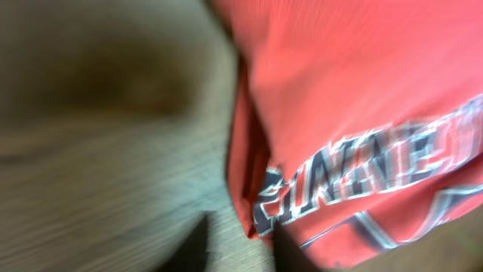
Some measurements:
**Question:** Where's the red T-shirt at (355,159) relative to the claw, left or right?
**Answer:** Right.

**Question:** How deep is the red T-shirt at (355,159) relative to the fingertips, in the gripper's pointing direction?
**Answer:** 4.9 cm.

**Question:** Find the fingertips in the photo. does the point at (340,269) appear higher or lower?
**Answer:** Lower.

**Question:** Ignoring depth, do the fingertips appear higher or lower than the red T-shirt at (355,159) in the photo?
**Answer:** Lower.

